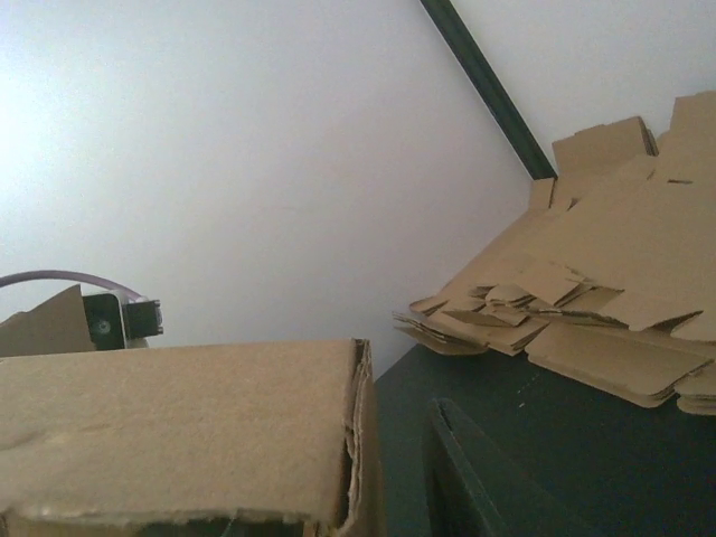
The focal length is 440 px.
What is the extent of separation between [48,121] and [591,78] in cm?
78.8

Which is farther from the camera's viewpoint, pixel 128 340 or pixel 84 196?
pixel 84 196

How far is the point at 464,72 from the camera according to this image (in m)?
0.794

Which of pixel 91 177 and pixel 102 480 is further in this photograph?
pixel 91 177

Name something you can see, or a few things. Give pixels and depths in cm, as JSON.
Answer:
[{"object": "cardboard panel", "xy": [178, 425], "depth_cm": 7.7}]

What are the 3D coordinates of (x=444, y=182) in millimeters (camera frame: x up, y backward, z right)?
(158, -797, 166)

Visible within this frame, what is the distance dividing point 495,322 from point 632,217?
205 millimetres

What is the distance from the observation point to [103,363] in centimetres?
10.2

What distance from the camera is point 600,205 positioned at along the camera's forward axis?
22.65 inches

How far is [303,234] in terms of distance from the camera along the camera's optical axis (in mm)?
733

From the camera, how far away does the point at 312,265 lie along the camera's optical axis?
0.739m

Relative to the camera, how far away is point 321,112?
2.388 ft

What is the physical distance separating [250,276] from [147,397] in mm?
638

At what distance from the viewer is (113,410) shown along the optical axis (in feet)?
0.276

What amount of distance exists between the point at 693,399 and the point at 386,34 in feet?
2.266

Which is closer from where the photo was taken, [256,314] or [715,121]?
[715,121]

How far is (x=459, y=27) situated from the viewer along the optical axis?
29.96 inches

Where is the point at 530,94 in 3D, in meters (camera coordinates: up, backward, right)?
(0.302, -0.749, 0.305)
